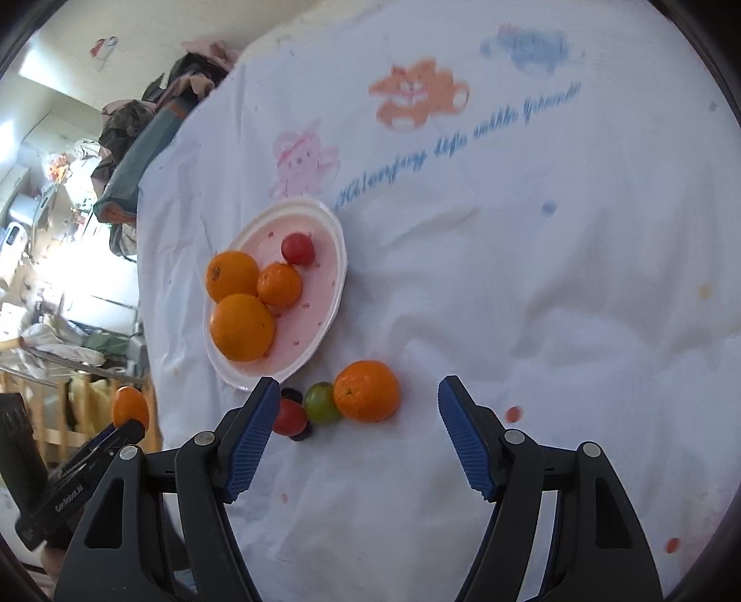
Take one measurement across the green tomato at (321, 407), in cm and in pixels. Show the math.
True span ≈ 3.2 cm
Edges: (314, 383), (326, 424)
Apparent span = √((326 - 314)² + (424 - 383)²) = 43 px
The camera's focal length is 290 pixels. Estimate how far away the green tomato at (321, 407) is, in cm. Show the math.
Distance from the camera = focal length · true span / apparent span = 290 · 3.2 / 43 = 21.6 cm
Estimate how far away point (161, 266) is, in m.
0.42
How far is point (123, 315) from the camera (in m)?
1.86
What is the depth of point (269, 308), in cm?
28.5
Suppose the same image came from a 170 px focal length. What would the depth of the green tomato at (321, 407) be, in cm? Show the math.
Distance from the camera = focal length · true span / apparent span = 170 · 3.2 / 43 = 12.7 cm
